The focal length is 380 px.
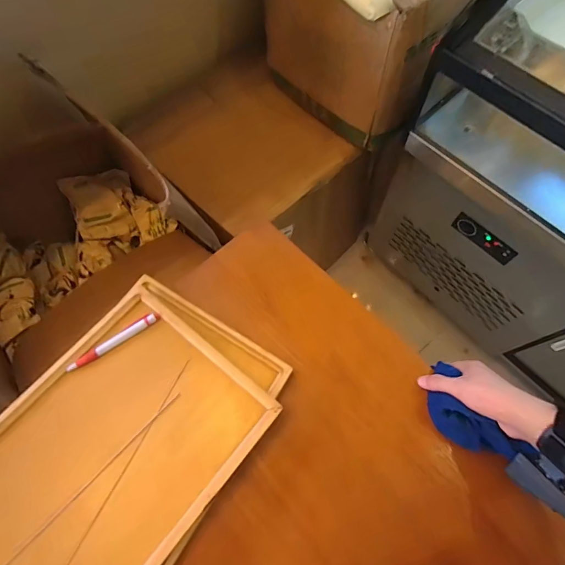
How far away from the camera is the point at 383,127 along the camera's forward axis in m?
0.845

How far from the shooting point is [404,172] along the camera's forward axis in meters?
0.926

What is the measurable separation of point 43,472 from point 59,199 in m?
0.750

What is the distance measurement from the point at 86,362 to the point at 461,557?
51.8 cm

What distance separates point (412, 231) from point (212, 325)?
0.752 metres

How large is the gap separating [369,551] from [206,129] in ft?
3.114

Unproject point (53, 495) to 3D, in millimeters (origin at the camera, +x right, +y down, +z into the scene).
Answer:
(-285, 264, 467)

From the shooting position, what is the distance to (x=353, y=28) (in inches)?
27.78

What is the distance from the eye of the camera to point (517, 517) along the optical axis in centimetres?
45.5

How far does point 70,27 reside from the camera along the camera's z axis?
987 millimetres

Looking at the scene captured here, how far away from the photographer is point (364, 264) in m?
1.437

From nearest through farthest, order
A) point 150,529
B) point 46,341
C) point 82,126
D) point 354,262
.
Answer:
point 150,529 → point 46,341 → point 82,126 → point 354,262

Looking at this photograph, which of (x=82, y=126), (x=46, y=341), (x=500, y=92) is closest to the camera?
(x=500, y=92)

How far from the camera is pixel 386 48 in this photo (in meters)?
0.679

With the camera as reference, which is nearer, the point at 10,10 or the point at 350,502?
the point at 350,502

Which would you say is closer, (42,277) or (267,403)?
(267,403)

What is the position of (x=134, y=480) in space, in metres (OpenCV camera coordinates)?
(-0.180, 0.240, 0.457)

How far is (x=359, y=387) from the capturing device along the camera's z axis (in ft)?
1.673

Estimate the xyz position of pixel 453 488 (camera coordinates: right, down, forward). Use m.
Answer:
(0.213, 0.258, 0.471)

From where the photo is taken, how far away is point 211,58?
1.136 metres

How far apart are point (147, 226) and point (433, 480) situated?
2.539ft

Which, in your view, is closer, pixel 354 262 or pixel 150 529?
pixel 150 529

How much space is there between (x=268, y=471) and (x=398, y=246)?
88.5 cm
